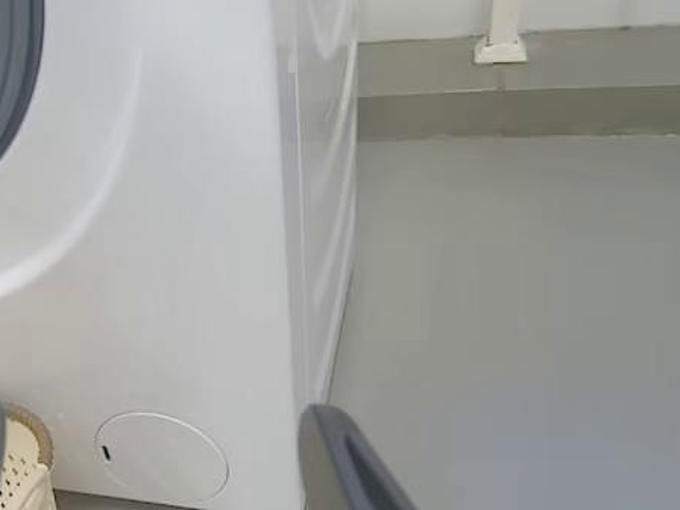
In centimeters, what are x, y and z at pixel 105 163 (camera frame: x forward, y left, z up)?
(42.0, 13.3, 5.5)

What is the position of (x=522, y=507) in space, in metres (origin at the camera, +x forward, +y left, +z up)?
(0.594, -0.130, -0.186)

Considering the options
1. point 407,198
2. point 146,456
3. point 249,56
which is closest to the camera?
point 249,56

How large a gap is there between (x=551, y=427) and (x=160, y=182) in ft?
1.362

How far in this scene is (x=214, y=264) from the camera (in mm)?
431

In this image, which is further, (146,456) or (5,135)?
(146,456)

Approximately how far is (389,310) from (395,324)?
0.073 feet

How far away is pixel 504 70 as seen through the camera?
1.072 meters

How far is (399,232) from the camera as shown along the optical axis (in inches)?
37.35

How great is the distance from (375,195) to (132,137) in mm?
643

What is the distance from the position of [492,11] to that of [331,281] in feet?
1.936

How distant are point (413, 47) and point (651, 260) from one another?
17.12 inches

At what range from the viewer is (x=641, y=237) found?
928 mm

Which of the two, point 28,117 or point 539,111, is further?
point 539,111

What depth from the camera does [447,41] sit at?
1132 mm

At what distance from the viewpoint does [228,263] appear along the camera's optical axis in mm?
430

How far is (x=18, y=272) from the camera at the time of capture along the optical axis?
46.3 cm

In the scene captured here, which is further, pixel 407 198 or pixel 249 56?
pixel 407 198

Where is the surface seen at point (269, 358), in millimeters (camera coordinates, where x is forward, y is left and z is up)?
(466, 43, -64)

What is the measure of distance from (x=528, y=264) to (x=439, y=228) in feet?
0.374

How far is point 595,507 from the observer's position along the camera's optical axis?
0.597m

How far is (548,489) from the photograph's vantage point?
61.1cm

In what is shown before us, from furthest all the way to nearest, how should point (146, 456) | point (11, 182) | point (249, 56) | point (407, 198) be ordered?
point (407, 198) > point (146, 456) > point (11, 182) > point (249, 56)
